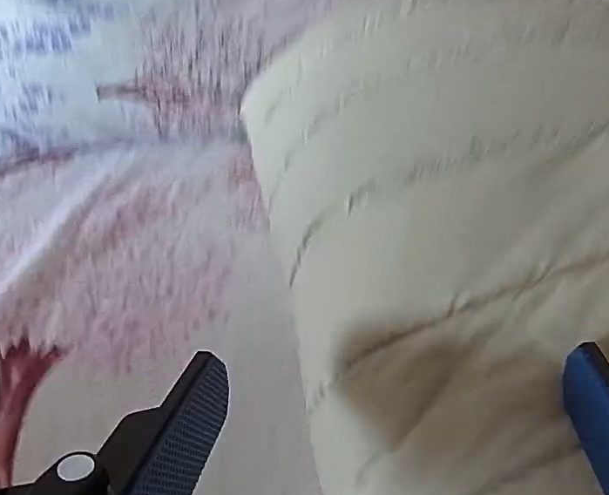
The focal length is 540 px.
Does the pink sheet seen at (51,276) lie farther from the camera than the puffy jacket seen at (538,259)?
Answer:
yep
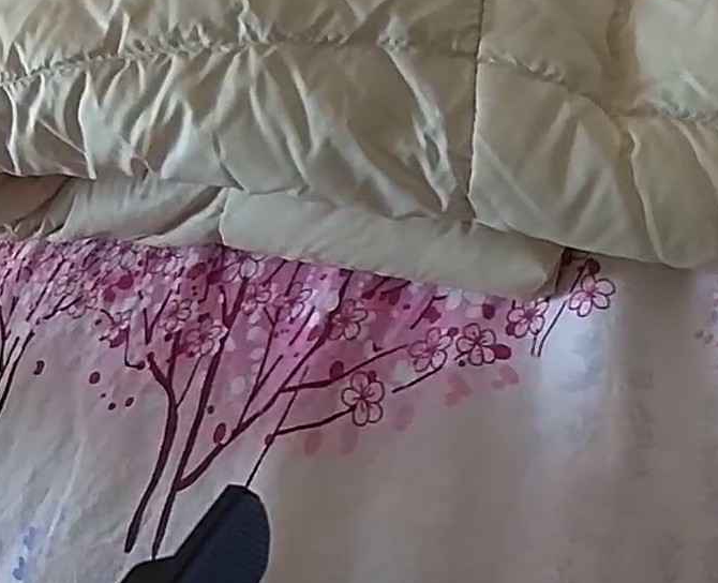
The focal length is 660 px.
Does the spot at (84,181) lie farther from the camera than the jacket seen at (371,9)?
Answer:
yep
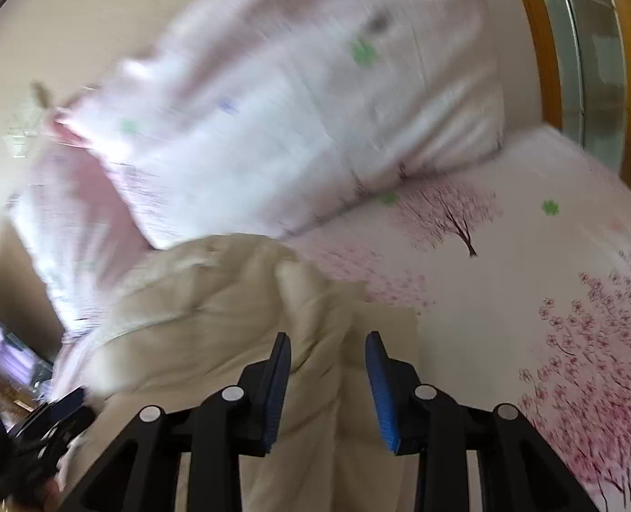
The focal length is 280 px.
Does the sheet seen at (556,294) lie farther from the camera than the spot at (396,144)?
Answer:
nope
